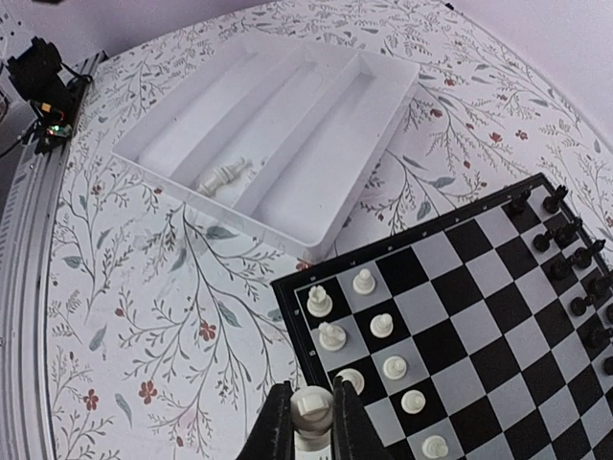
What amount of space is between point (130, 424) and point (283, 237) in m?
0.199

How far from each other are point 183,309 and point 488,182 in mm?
304

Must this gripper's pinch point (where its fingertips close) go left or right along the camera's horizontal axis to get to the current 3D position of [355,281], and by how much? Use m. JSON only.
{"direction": "right", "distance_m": 0.033}

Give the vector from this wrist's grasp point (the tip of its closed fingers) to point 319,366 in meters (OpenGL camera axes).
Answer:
(0.006, -0.041, -0.112)

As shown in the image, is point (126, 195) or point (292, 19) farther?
point (292, 19)

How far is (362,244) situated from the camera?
0.875ft

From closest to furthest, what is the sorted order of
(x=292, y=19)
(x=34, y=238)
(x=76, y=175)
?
(x=34, y=238)
(x=76, y=175)
(x=292, y=19)

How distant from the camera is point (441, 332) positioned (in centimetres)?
20.8

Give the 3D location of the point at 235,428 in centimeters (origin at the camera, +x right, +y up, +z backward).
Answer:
(-5.2, -14.5, -20.1)

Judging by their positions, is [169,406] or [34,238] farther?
[34,238]

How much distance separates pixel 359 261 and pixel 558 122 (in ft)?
1.121

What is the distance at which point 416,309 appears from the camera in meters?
0.219

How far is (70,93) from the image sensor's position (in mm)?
433

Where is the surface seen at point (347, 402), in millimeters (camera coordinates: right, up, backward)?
(10, -45, -75)

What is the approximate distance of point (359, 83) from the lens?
0.373m

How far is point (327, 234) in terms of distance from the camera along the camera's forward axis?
0.774 ft

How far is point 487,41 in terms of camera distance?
428 mm

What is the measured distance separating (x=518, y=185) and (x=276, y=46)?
35.8 cm

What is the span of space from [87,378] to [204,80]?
0.377m

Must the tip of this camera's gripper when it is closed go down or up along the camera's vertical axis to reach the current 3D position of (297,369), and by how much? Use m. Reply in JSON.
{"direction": "down", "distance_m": 0.050}

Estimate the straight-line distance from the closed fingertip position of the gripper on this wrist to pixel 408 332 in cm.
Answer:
13.7

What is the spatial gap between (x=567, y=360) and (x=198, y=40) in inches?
26.12

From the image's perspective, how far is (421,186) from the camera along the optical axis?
291mm

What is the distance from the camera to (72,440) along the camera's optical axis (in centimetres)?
19.3

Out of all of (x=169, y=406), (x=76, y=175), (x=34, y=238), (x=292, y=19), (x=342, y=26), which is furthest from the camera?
(x=292, y=19)

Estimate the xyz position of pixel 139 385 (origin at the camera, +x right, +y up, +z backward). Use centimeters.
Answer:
(-13.7, -12.9, -22.1)

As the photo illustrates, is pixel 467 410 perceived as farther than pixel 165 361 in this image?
No
